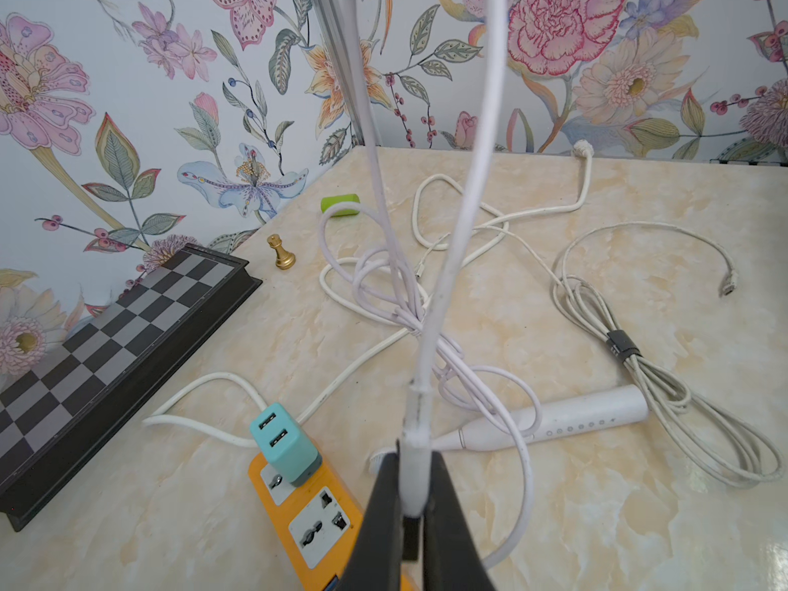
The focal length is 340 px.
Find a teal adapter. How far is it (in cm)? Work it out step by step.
Location: (286, 446)
Opposite edges: (259, 415), (310, 476)
Apparent size = √((310 - 259)² + (476 - 415)²) = 80 px
Physical size ≈ 5.5 cm
Distance from the camera = focal length × physical size / apparent size = 340 × 5.5 / 80 = 23.4 cm
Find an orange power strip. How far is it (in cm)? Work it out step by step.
Location: (313, 511)
Opposite edges: (275, 531), (351, 494)
Apparent size = √((351 - 275)² + (531 - 494)²) = 85 px
Physical size ≈ 5.6 cm
Distance from the camera = focal length × physical size / apparent size = 340 × 5.6 / 85 = 22.4 cm
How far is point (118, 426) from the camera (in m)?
0.368
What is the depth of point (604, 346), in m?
0.306
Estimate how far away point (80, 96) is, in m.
0.408
